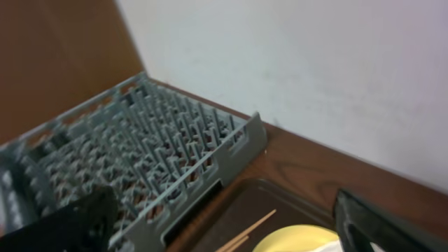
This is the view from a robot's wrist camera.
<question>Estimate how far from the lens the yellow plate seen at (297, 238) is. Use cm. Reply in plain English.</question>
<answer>The z-distance from the camera to the yellow plate seen at (297, 238) is 35.7 centimeters.</answer>
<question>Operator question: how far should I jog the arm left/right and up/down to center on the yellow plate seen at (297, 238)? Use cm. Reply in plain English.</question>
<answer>Aiming the tool tip at the yellow plate seen at (297, 238) without moving forward requires 11.9 centimeters to the right and 24.1 centimeters down.</answer>
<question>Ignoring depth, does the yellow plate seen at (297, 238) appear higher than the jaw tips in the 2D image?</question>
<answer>No.</answer>
